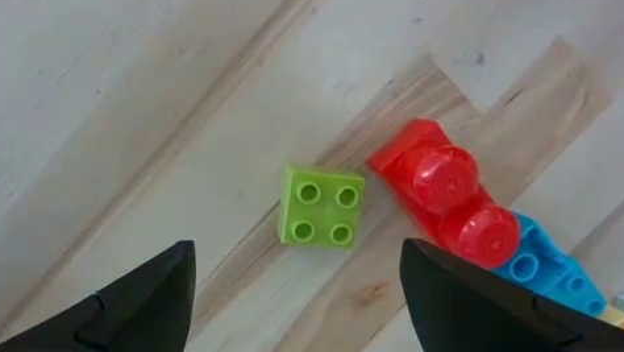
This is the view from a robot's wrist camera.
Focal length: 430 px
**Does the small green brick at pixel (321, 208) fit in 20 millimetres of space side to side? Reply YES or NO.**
NO

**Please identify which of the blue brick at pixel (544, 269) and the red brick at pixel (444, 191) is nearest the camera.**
The red brick

